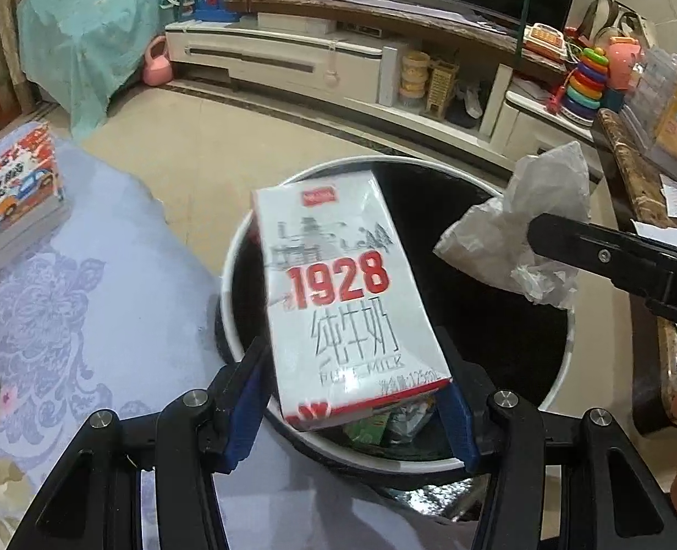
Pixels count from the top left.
The distance from the camera to the surface at (604,196) is 56.3 cm.
The surface at (343,45) has a depth from the camera of 93.6 cm.
The surface at (131,97) lies at roughly 136.7 cm from the camera.
The image puts the surface at (273,26) at a depth of 101.6 cm.
The camera's distance to the surface at (315,518) is greater than its distance to the surface at (117,428) by 6.0 cm.
The range from the camera to the surface at (134,164) is 106.0 cm.
The distance from the surface at (131,97) to the surface at (315,518) is 194.7 cm.
